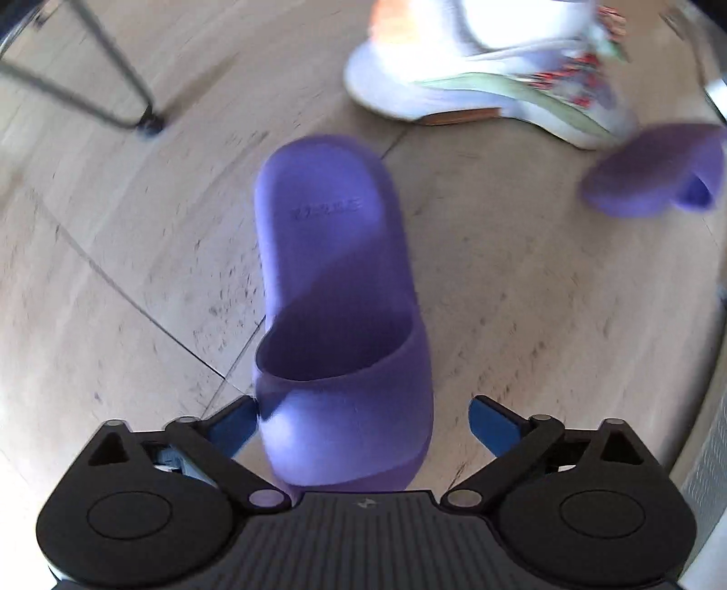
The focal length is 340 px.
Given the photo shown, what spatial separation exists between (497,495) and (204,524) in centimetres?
5.5

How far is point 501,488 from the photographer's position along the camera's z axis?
5.8 centimetres

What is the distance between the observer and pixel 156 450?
71 millimetres

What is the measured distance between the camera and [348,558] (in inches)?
1.62

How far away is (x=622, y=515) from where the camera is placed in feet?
0.132

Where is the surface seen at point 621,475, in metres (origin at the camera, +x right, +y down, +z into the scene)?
(0.054, 0.035, 0.052)

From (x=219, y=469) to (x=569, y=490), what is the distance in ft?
0.243

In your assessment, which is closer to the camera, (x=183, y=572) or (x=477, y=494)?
(x=183, y=572)

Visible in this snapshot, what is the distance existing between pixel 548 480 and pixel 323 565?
1.84 inches

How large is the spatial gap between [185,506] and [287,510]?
20 millimetres

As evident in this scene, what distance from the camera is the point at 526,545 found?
0.040 metres

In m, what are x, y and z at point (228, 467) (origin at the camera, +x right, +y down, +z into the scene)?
(-0.032, 0.034, 0.065)

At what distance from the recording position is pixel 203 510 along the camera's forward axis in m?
0.048

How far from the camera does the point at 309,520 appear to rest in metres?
0.050

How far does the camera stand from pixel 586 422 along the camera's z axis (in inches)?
8.75

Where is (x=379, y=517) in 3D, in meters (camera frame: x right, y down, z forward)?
(0.001, 0.035, 0.051)

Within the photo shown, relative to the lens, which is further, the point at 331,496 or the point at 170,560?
the point at 331,496

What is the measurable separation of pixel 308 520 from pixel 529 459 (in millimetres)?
51

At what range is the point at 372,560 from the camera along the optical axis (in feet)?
0.134

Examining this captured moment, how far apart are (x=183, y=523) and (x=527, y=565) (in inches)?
2.23
